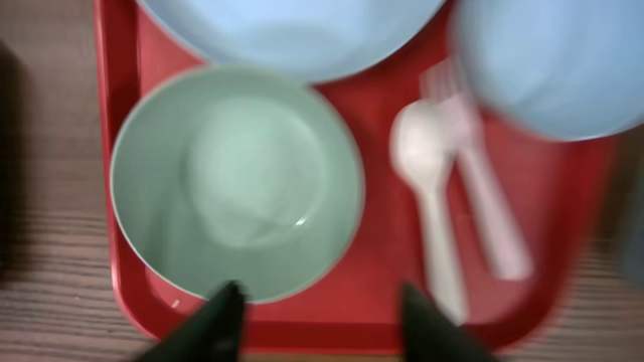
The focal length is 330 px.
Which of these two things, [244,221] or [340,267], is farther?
[340,267]

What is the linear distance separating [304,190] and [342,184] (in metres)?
0.027

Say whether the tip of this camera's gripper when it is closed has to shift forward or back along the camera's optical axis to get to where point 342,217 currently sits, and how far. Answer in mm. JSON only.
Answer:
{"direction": "forward", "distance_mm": 94}

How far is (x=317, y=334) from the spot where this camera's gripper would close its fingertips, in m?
0.153

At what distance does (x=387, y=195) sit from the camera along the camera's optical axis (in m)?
0.216

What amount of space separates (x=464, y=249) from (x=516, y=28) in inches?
5.75

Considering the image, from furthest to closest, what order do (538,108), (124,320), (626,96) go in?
(124,320), (538,108), (626,96)

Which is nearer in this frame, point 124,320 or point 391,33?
point 391,33

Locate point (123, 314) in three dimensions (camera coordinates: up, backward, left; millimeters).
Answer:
(-91, -222, 137)

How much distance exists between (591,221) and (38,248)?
38.0 cm

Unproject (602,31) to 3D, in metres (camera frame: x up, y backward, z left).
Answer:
(0.089, -0.191, -0.165)

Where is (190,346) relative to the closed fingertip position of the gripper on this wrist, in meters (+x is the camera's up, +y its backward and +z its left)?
(0.004, 0.037, 0.023)

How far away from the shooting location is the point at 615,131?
168 millimetres

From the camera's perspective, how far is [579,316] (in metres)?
0.255

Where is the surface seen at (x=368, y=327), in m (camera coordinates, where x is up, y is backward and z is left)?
(-0.106, -0.236, -0.033)

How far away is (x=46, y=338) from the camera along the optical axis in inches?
8.71

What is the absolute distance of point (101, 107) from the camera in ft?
0.583

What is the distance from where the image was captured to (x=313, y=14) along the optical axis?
0.187 meters

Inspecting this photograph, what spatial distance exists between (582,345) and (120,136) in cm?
35.7

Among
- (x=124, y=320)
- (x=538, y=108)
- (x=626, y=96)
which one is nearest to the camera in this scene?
(x=626, y=96)

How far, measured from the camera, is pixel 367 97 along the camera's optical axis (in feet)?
0.659

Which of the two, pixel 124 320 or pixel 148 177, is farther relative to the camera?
pixel 124 320

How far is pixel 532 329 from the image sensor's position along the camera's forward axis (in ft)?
0.764

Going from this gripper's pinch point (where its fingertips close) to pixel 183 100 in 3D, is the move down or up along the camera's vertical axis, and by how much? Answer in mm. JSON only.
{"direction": "up", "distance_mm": 75}

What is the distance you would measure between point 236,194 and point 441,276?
0.495 ft

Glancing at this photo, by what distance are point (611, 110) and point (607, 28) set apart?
5.3 cm

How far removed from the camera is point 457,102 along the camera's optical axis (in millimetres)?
205
